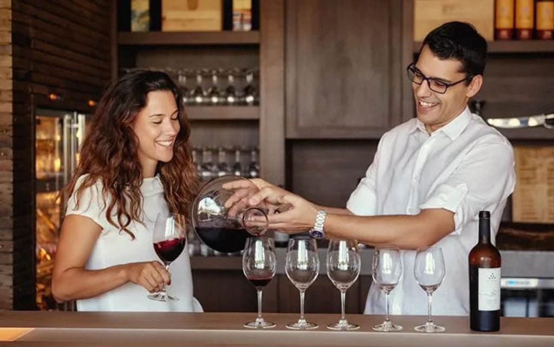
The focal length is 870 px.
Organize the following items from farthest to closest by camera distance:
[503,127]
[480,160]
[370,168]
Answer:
[503,127], [370,168], [480,160]

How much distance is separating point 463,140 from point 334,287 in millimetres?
1720

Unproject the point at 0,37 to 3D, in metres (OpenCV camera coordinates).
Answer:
(-1.06, -0.52, 3.36)

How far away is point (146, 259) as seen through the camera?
239 cm

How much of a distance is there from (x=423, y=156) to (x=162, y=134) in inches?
30.1

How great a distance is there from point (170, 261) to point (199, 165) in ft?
8.05

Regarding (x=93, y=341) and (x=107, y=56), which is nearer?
(x=93, y=341)

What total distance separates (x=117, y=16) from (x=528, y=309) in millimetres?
2548

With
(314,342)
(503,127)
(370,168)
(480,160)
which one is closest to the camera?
(314,342)

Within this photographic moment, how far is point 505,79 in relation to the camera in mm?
4750

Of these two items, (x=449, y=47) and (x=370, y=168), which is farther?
(x=370, y=168)

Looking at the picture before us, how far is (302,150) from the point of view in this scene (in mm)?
4918

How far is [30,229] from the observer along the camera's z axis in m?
3.55

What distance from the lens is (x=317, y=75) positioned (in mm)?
4523

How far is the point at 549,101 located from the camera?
15.4ft

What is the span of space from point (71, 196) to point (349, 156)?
8.89ft

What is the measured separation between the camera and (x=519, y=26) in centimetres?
441

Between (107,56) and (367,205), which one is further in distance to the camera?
(107,56)

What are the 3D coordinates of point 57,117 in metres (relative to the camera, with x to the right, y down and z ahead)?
(-0.97, -0.25, 3.85)

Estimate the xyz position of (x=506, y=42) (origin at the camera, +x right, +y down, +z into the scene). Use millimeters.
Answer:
(1147, -654, 4371)

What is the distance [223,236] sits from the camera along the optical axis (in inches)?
85.3

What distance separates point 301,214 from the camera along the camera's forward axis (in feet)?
7.36

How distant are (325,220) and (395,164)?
536 mm
